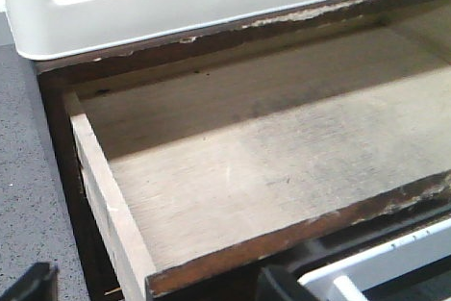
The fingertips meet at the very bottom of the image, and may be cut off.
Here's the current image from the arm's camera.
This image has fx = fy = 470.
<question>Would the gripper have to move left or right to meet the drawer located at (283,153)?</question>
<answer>It's right for the drawer located at (283,153).</answer>
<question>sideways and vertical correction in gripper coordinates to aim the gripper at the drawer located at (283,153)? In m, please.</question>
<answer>It's 0.086 meters right and 0.032 meters down in the gripper's frame.</answer>
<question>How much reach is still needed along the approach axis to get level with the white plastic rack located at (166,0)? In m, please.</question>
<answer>It's 0.167 meters.</answer>
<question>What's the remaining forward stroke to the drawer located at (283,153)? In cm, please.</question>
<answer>The drawer located at (283,153) is 19.5 centimeters ahead.</answer>
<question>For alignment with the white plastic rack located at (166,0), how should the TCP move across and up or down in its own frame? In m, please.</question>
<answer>Move 0.008 meters right and 0.064 meters up.</answer>
